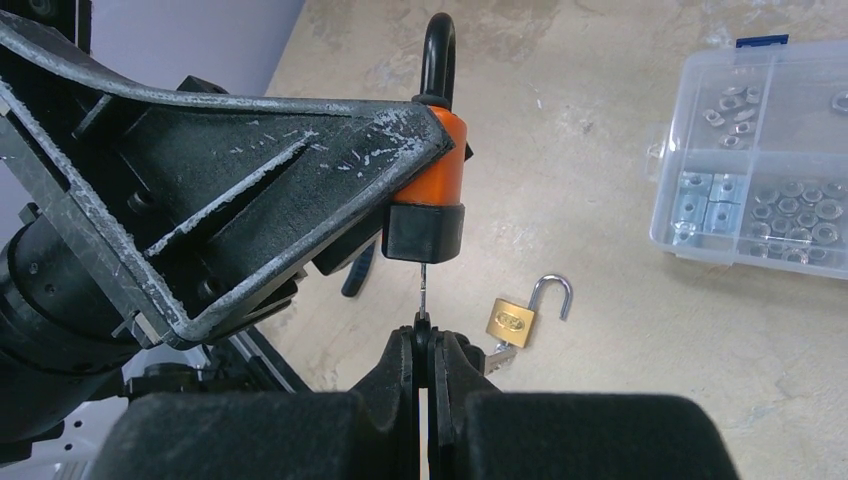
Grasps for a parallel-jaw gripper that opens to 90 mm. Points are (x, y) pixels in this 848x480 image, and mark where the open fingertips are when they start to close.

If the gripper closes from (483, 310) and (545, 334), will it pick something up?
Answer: Yes

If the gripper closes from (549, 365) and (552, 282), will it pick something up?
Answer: No

